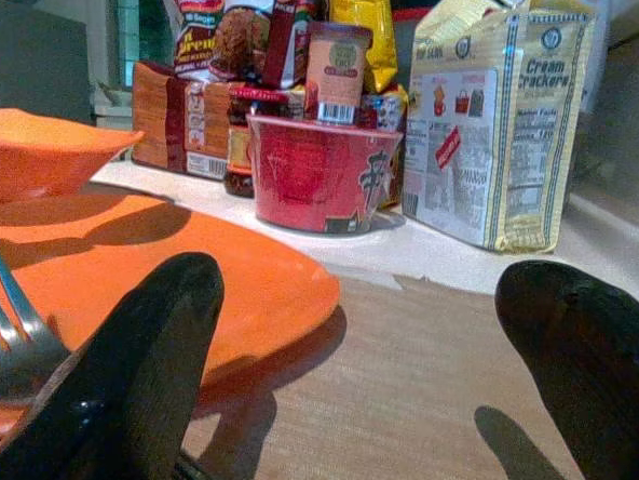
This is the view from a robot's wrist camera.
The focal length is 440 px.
Give me the range from the camera to the point at (541, 190).
a: 13.8 inches
b: 7.1 inches
a
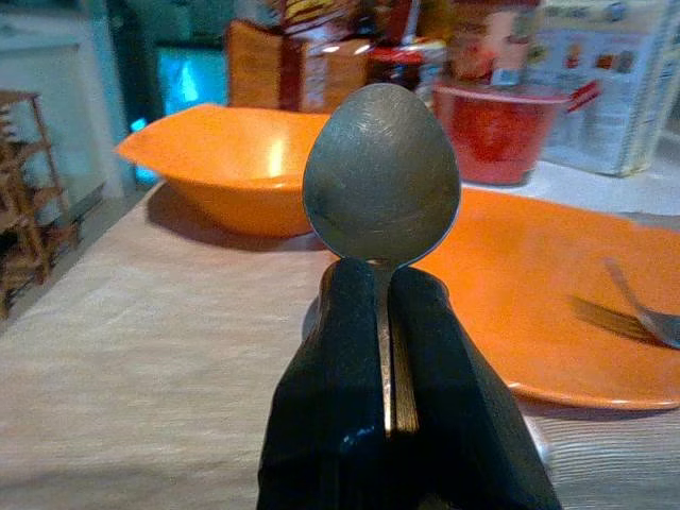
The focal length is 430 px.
Give me the range from the camera to the point at (385, 185).
a: 2.5 inches
b: 5.1 inches
b
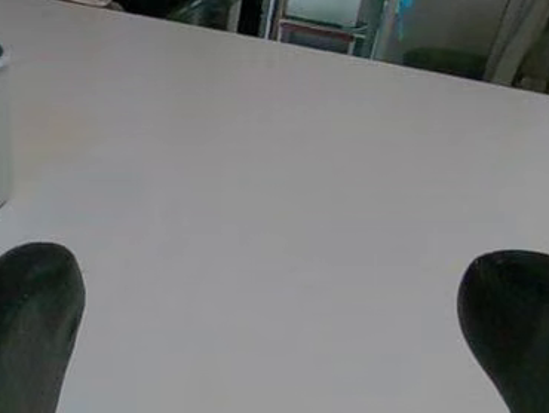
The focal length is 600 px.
Give me the range from the camera to the point at (537, 302).
a: 3.3 inches
b: 5.2 inches
c: 1.4 inches
d: 2.2 inches
a
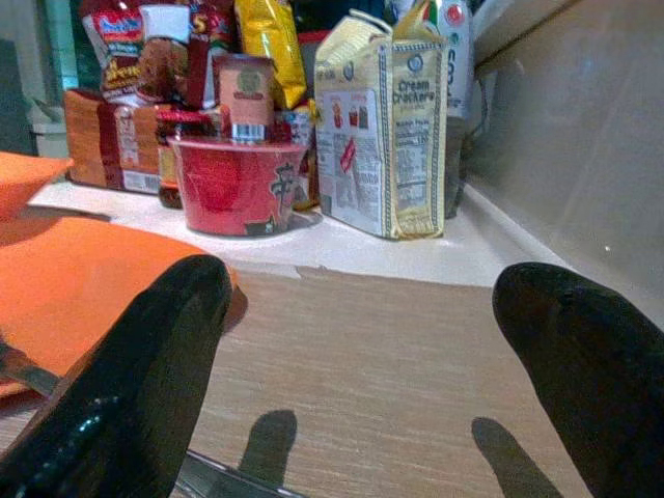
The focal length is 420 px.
Give me the range from the camera to the point at (367, 145).
a: 10.9 inches
b: 7.8 inches
c: 15.4 inches
c
